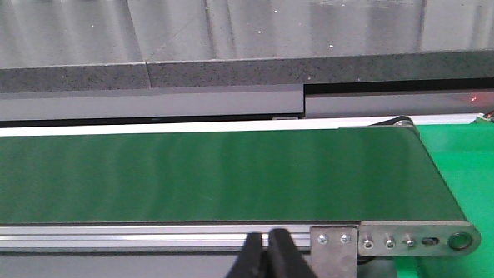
from the fingertips, is the roller bracket @ (416, 242) under 0.4m away
Write 1 for yes and 0 for no. -> 1
Would moving the gripper 0.42m in its pointing direction leave it still before the green tray @ (491, 185)? Write 1 for yes and 0 for no. -> 0
Give the lateral move that would center the gripper on the green tray @ (491, 185). (in meters) A rough figure will do. -> right by 0.23
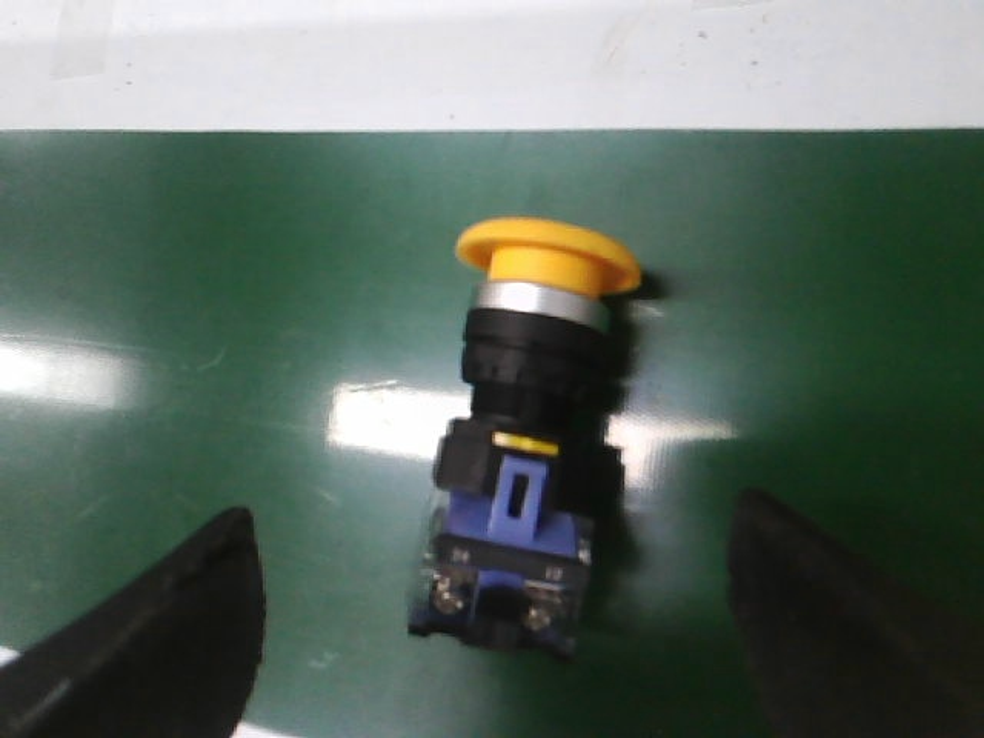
from the fingertips, is the button @ (531, 446) under 0.013m away
Write 1 for yes and 0 for no. -> 0
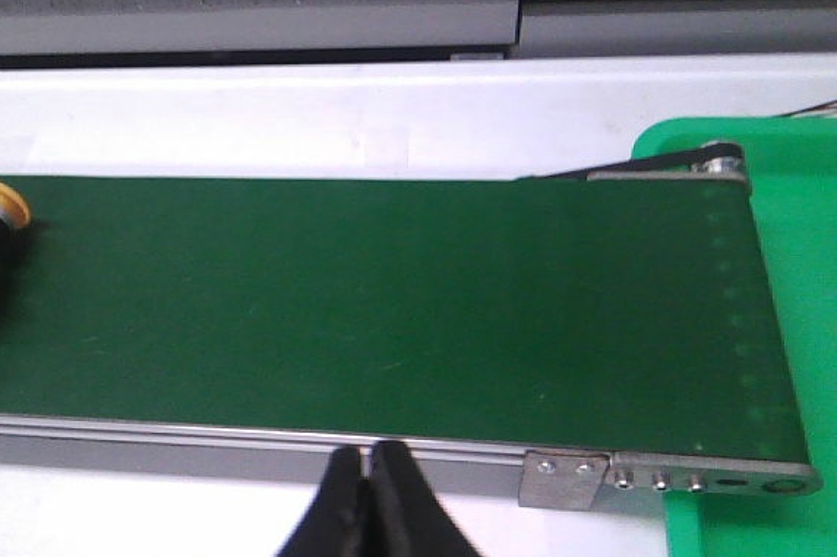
from the fingertips, is the green tray @ (764, 554) under 0.5m away
Write 1 for yes and 0 for no. -> 1
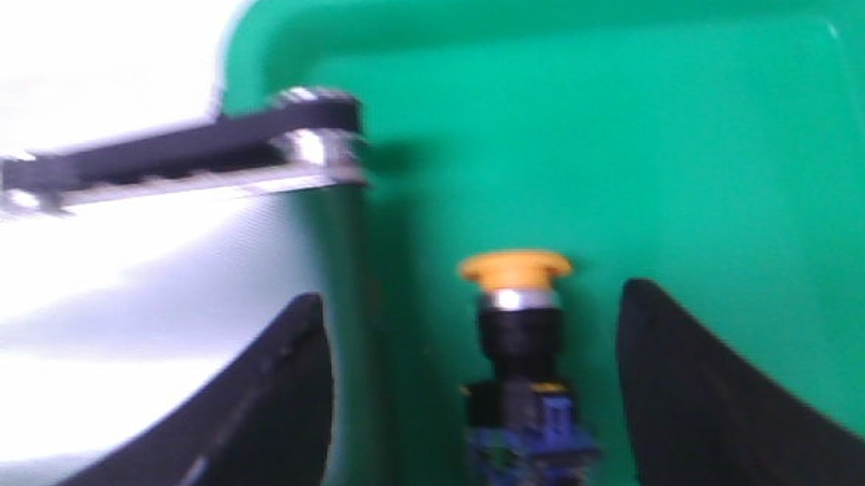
from the fingertips, is the button @ (517, 376) under 0.2m away
Write 1 for yes and 0 for no. -> 1
